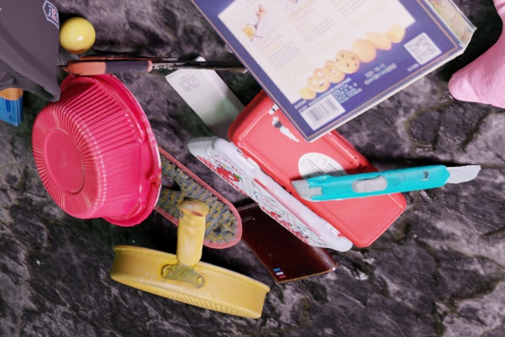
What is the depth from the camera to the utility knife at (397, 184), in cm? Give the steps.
Edge pixels: (295, 190), (477, 174)
Actual size parallel to the image plane ≈ 17.8 cm
Size in the image = sqrt((477 - 295)^2 + (190 - 174)^2) = 183 px
Focal length ≈ 760 px
Depth = focal length * actual size / size in the image = 760 * 17.8 / 183 = 73.9 cm
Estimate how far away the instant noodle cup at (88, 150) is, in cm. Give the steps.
Edge pixels: (109, 74), (109, 222)
Actual size parallel to the image plane ≈ 16.9 cm
Size in the image = 222 - 74 = 148 px
Depth = focal length * actual size / size in the image = 760 * 16.9 / 148 = 86.8 cm
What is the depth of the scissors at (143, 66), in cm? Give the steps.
Edge pixels: (61, 65), (243, 65)
Actual size parallel to the image plane ≈ 18.4 cm
Size in the image = 243 - 61 = 182 px
Depth = focal length * actual size / size in the image = 760 * 18.4 / 182 = 76.8 cm
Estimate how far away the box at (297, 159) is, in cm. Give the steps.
Edge pixels: (234, 120), (381, 234)
Actual size parallel to the image plane ≈ 19.3 cm
Size in the image = sqrt((381 - 234)^2 + (234 - 120)^2) = 186 px
Depth = focal length * actual size / size in the image = 760 * 19.3 / 186 = 78.9 cm
